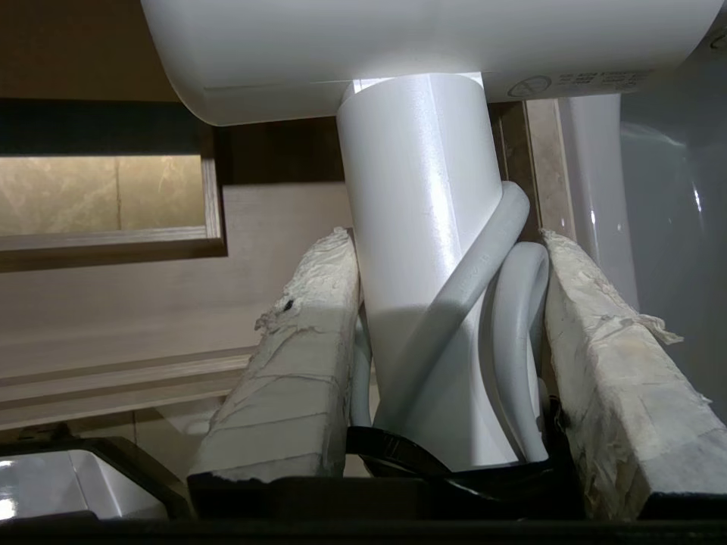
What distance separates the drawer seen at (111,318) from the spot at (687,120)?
about 114.3 centimetres
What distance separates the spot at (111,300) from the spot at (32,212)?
about 17.5 centimetres
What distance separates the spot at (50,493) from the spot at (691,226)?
about 128.9 centimetres
